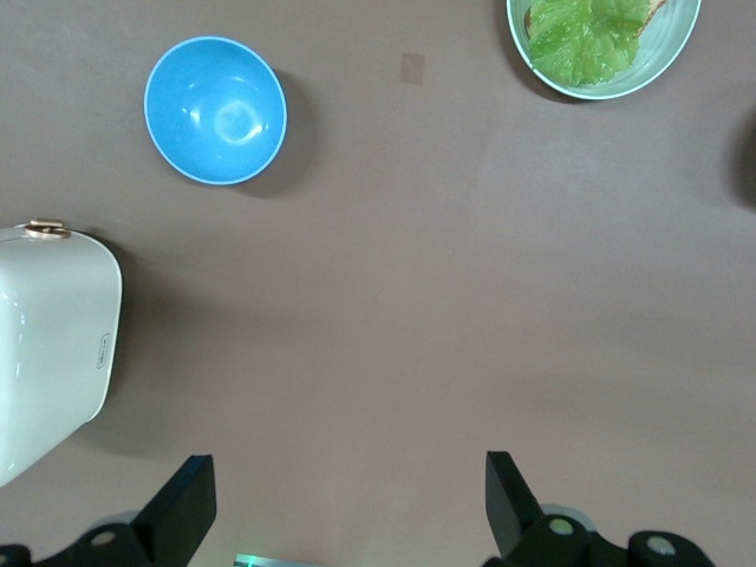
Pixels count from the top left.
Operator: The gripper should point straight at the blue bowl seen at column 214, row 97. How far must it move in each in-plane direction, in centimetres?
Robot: Correction is 16.4 cm left and 23.3 cm up.
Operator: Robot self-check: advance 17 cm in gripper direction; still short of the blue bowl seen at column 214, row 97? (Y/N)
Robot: Y
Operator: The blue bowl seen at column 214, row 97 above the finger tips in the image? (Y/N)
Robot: Y.
